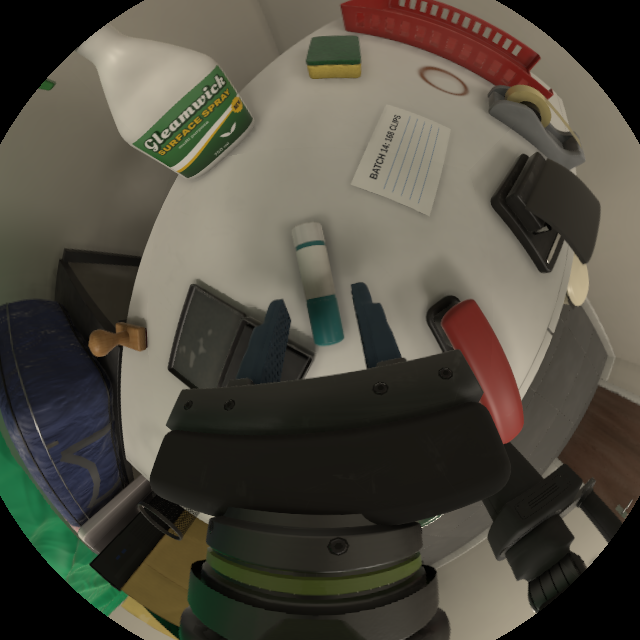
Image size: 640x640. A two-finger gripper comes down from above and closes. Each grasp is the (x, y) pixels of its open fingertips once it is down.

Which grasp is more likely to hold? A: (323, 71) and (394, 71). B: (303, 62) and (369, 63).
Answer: B

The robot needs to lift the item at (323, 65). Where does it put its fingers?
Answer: [[303, 62], [368, 60]]

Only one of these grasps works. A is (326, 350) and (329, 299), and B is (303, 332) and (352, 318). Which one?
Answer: B

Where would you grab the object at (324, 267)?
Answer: [[292, 289], [347, 278]]

